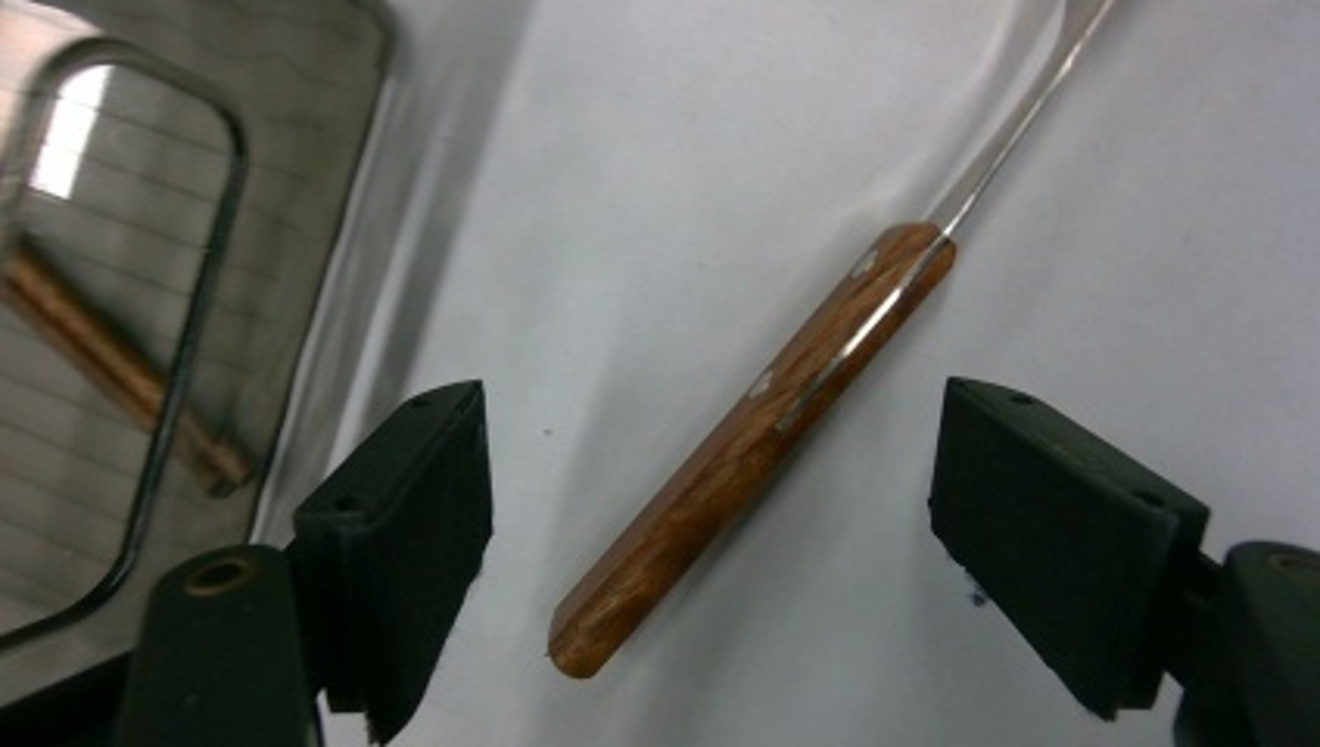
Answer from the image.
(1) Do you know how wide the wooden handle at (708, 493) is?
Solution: 13 mm
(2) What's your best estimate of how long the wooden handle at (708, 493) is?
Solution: 99 mm
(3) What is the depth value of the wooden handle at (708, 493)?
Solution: 116 mm
